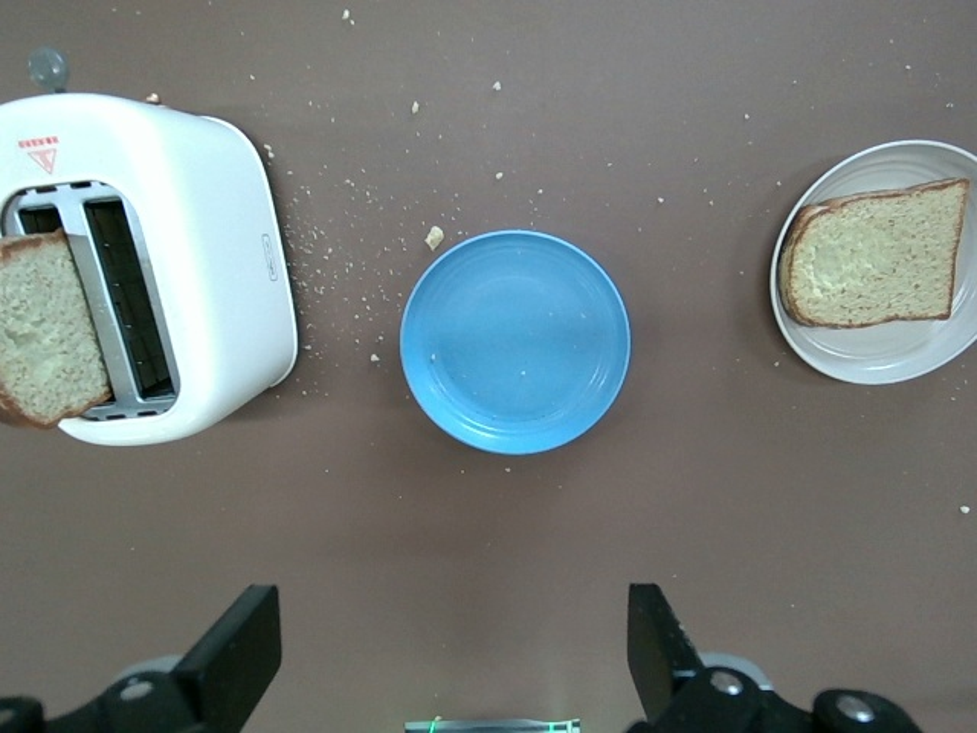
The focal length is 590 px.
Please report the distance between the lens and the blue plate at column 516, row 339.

Depth: 53 centimetres.

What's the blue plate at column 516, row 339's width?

Best guess: 20 centimetres.

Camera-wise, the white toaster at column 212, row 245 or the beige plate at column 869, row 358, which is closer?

I'd say the white toaster.

